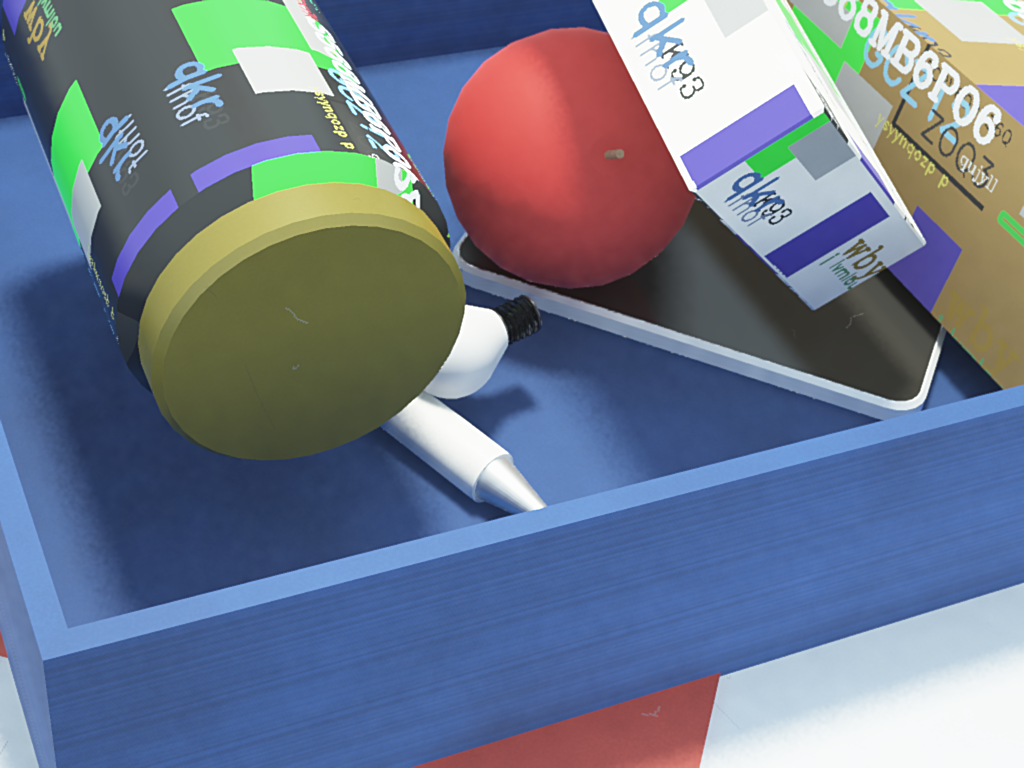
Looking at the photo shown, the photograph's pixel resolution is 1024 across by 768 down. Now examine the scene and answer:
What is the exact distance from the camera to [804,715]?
1.409 feet

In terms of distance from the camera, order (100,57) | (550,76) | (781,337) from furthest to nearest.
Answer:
1. (781,337)
2. (550,76)
3. (100,57)

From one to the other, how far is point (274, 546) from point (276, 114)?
121mm

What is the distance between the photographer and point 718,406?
0.509 meters

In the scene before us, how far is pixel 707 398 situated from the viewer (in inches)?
20.13

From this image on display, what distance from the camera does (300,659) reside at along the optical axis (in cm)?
35.9

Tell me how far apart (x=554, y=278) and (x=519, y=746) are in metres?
0.151

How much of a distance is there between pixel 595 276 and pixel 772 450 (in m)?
0.127

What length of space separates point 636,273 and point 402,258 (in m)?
0.166

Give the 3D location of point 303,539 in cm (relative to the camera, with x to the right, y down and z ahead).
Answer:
(-5.5, 4.1, 45.3)

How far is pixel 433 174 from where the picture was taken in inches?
22.97

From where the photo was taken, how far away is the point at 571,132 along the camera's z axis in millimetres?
479

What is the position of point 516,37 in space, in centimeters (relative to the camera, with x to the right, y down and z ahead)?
(0.2, -13.2, 65.1)

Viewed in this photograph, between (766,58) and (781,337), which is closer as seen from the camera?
(766,58)

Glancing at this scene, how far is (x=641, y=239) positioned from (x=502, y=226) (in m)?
0.041

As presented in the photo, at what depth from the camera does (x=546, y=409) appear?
500mm

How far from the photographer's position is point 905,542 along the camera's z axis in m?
0.431

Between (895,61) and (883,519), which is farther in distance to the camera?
(895,61)

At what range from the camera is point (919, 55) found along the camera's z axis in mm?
525

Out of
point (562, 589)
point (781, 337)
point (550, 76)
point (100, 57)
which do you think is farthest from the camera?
point (781, 337)

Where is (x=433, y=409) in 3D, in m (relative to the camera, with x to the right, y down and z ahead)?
(-0.022, 0.007, 0.472)

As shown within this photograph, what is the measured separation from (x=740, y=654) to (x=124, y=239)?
184mm
